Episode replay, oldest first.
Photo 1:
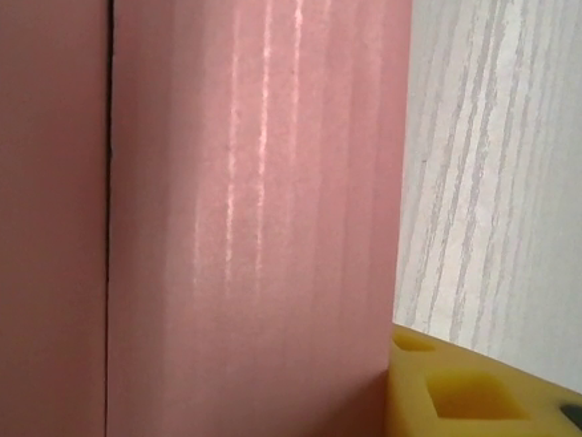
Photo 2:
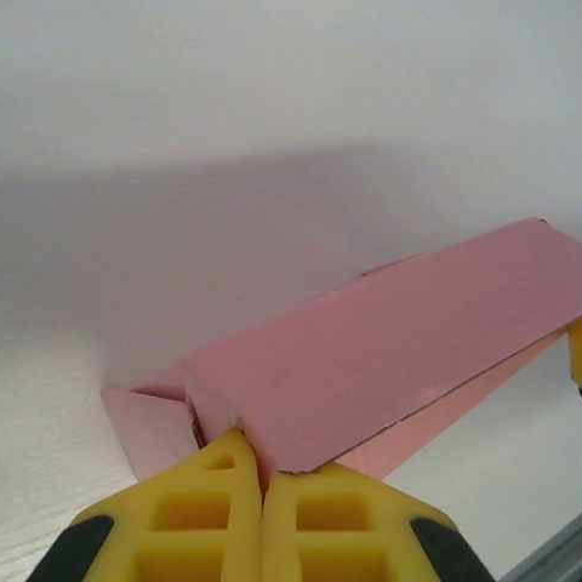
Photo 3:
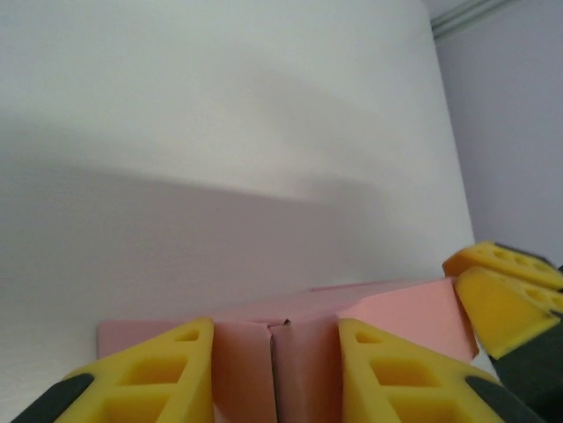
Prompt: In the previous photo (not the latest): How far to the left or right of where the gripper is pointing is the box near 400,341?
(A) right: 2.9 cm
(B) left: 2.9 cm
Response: (A)

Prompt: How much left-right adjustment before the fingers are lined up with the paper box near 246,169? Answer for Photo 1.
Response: left: 0.1 cm

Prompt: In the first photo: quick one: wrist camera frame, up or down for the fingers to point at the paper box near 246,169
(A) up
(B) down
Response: (A)

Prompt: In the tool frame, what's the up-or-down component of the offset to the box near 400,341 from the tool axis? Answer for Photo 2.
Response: up: 1.5 cm

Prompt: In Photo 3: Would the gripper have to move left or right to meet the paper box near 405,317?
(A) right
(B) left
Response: (A)

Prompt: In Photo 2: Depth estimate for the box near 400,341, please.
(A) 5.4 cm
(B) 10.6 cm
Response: (B)

